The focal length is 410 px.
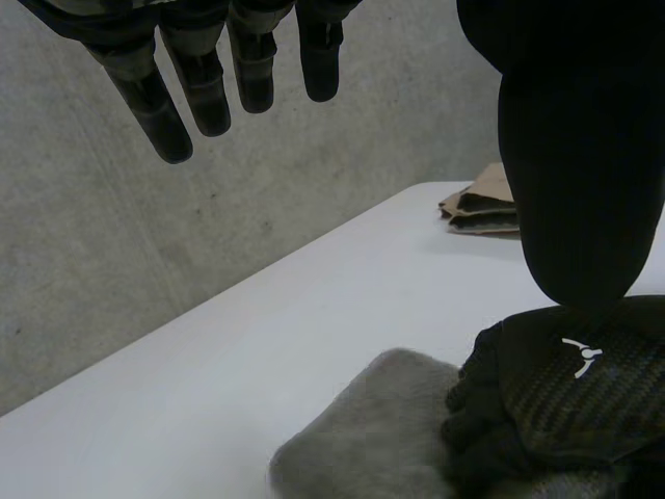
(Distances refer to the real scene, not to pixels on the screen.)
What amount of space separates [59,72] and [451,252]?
2.028 feet

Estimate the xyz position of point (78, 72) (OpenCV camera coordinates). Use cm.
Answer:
(-36.8, -26.1, 58.3)

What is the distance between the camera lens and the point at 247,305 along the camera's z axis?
2.174 ft

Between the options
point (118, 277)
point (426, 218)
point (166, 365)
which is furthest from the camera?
point (426, 218)

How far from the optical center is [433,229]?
71.5cm

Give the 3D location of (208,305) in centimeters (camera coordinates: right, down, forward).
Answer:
(-22.0, 9.2, 71.6)

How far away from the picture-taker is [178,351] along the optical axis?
0.587 metres

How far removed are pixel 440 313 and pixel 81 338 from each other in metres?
0.538

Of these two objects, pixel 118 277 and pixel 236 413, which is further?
pixel 118 277

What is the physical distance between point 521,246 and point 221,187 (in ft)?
1.652

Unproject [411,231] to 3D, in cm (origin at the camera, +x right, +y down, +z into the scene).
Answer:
(14.3, -3.9, 74.2)

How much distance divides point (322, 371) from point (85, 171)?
1.526 feet

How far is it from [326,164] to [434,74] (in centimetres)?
42.4

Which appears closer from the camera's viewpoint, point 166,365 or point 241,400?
point 241,400

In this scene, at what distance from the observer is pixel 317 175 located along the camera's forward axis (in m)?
0.859

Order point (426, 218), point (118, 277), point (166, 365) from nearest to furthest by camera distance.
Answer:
point (166, 365), point (118, 277), point (426, 218)

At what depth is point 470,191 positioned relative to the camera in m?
0.619

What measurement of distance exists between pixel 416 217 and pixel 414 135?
321 mm

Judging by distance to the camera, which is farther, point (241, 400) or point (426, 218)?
point (426, 218)

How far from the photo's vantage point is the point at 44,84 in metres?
0.561

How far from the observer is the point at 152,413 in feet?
1.525

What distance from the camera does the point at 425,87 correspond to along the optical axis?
1029 millimetres

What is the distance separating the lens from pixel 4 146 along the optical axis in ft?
1.780
